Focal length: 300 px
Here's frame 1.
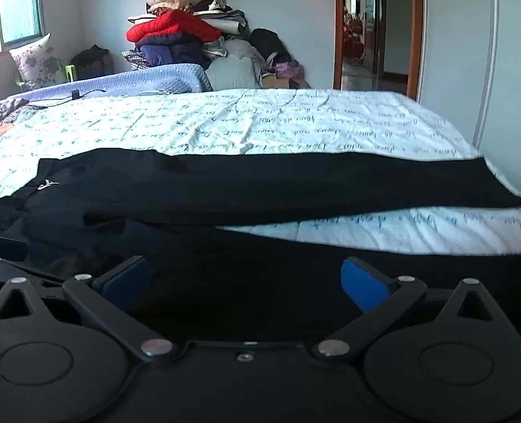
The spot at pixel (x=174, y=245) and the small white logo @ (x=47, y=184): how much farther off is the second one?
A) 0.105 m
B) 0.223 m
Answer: A
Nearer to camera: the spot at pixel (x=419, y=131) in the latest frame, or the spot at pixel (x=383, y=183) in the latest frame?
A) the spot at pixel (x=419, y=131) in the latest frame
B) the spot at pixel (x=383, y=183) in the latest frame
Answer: B
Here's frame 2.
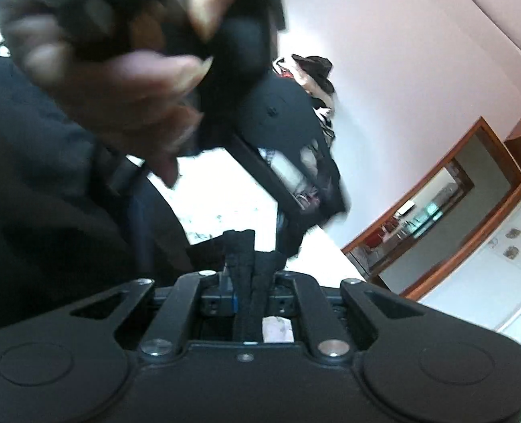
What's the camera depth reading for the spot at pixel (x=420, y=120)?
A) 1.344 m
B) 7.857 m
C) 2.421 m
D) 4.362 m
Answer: C
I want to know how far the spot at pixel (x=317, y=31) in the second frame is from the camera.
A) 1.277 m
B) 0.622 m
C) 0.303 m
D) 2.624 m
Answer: D
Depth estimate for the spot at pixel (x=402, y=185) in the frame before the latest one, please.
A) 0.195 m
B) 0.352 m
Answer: B
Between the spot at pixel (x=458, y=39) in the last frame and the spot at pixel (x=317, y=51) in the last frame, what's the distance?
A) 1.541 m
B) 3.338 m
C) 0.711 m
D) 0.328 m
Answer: A
